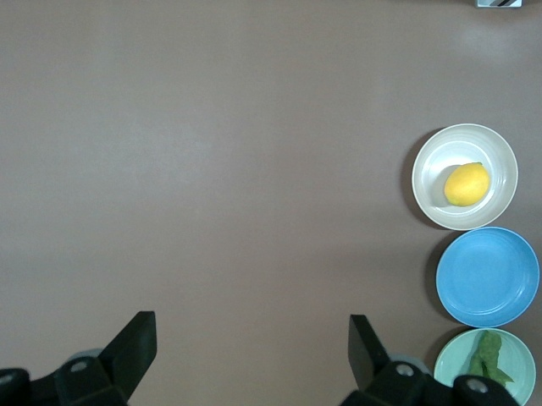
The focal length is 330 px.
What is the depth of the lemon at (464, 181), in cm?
57.3
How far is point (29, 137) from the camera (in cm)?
60.9
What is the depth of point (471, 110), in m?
0.614
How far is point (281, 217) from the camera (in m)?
0.627
